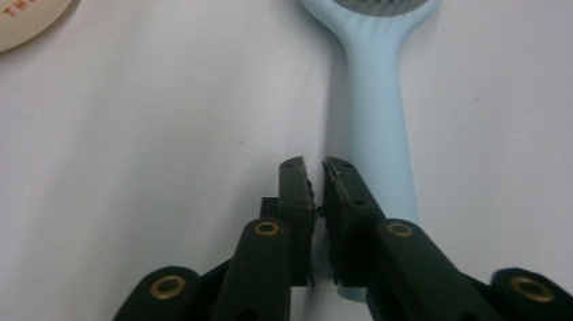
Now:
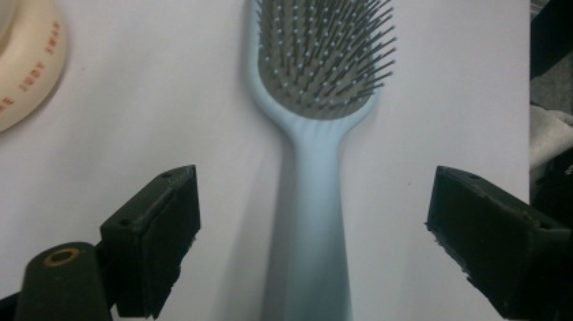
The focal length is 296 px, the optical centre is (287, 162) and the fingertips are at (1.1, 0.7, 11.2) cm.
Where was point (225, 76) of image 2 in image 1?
out of view
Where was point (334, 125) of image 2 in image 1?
[394, 22]
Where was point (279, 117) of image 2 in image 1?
[330, 15]
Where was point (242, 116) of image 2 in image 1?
[285, 22]
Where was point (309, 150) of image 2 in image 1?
[366, 50]
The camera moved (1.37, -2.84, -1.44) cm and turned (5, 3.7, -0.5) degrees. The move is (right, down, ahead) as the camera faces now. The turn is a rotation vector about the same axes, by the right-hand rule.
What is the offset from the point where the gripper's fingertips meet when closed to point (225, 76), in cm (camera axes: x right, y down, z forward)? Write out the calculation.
Match in image 1: out of view, so can't triangulate
Depth ≈ 16.2 cm
Right of the camera = (x - centre x) * depth / focal length = (225 - 287) * 16.2 / 296 = -3.4 cm
Down from the camera = (y - centre y) * depth / focal length = (76 - 162) * 16.2 / 296 = -4.7 cm
Offset = (right, down, depth) - fingertips = (-3.4, -4.7, 16.2) - (1.1, 0.7, 11.2) = (-4.5, -5.4, 5.0) cm
Between the fingers? no
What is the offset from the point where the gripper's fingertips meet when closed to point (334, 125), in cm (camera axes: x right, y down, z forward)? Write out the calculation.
Match in image 1: (394, 22)
Lens distortion: small
With the camera's turn undone = (394, 22) rotated by (-5, -3.7, 0.5) degrees = (371, 56)
Shift in y = 56 - 125 = -69 px
Pixels from centre = 56 - 162 = -106 px
Depth = (focal length * move down - pixels from centre * move ahead) / shift = (296 * (-2.84) - (-106) * (-1.44)) / (-69) = (-840.64 - 152.64) / (-69) = -993.28 / (-69) = 14.4 cm
Right of the camera = (x - centre x) * depth / focal length = (334 - 287) * 14.4 / 296 = 2.3 cm
Down from the camera = (y - centre y) * depth / focal length = (125 - 162) * 14.4 / 296 = -1.8 cm
Offset = (right, down, depth) - fingertips = (2.3, -1.8, 14.4) - (1.1, 0.7, 11.2) = (1.2, -2.5, 3.2) cm
Between the fingers? no
